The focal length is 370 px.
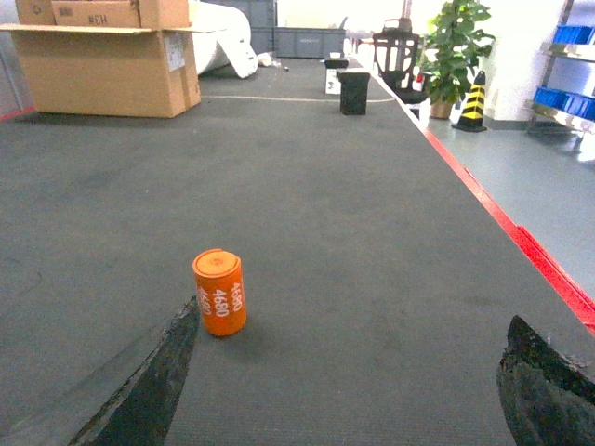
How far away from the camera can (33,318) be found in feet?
1.335

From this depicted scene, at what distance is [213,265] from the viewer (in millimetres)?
361

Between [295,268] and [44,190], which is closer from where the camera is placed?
[295,268]

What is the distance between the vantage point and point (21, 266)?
486mm

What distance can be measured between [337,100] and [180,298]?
1220 mm

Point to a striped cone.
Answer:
(473,103)

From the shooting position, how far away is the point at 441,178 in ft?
2.592

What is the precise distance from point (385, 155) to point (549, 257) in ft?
1.536

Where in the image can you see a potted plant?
(453, 47)

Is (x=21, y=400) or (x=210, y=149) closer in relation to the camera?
(x=21, y=400)

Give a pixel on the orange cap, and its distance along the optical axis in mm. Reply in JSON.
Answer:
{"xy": [220, 293], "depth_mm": 357}

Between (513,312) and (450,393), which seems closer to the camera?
(450,393)

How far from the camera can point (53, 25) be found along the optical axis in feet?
3.582

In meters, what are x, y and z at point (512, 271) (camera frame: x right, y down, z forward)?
(0.278, 0.054, 0.501)

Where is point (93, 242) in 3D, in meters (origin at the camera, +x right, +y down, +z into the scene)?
(-0.307, 0.017, 0.541)

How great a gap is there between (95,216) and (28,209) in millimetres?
125

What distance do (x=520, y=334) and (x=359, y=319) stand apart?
332 millimetres

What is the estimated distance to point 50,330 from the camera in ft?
1.283

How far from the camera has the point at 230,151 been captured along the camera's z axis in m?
0.909

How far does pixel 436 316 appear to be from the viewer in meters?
0.423
